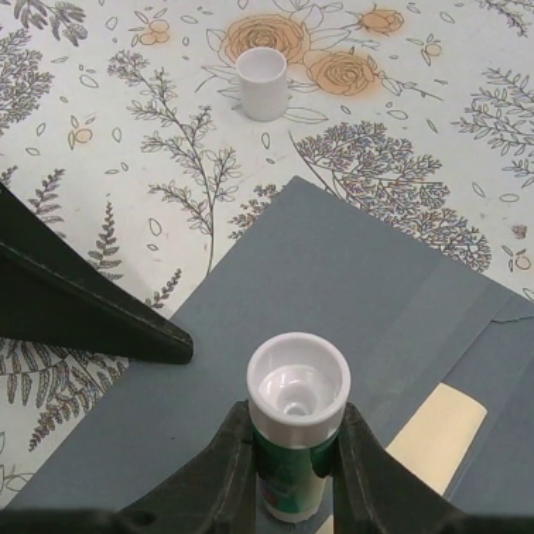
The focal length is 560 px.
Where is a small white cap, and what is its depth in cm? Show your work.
Pixel: (262, 67)
Edge pixels: (240, 85), (285, 82)
Apparent size = √((285 − 240)² + (85 − 82)²) = 45 px
Actual size ≈ 1.8 cm
Distance from the camera = focal length × actual size / apparent size = 560 × 1.8 / 45 = 22.4 cm
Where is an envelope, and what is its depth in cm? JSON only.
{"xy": [418, 324], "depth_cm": 19.2}
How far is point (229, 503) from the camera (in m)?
0.084
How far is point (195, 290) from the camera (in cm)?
19.9
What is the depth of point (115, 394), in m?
0.183
